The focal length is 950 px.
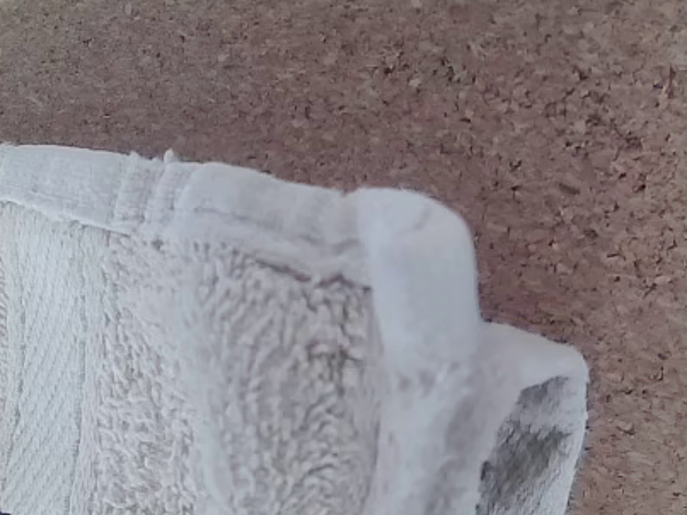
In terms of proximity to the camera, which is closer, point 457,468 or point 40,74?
point 457,468

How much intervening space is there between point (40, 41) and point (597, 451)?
4.64 inches

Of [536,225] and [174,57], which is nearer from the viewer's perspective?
[536,225]

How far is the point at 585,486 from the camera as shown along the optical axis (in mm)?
122

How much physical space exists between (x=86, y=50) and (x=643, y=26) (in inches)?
3.67

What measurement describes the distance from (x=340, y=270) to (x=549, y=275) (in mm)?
36

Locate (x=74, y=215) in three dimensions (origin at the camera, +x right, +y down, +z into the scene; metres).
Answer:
(-0.038, -0.006, 0.128)

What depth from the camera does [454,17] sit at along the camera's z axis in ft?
0.39

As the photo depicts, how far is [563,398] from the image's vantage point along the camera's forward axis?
0.11 meters

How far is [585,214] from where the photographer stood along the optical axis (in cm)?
11.5

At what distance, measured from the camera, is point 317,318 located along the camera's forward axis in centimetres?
9.7

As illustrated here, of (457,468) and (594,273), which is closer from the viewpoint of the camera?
(457,468)

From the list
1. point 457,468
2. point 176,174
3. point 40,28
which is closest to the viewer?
point 457,468

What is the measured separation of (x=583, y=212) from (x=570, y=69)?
0.02 m

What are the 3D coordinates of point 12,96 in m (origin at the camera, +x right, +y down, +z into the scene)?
(-0.063, -0.032, 0.165)

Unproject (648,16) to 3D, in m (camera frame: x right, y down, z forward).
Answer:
(0.036, -0.030, 0.105)

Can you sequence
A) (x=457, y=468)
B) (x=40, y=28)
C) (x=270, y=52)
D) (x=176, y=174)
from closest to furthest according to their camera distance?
(x=457, y=468), (x=176, y=174), (x=270, y=52), (x=40, y=28)

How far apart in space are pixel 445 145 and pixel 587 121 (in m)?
0.02

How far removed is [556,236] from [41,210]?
7.4cm

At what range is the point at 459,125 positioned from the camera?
121 mm

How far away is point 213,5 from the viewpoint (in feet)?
0.45

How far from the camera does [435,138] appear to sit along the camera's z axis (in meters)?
0.12

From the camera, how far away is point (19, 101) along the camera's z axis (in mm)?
164
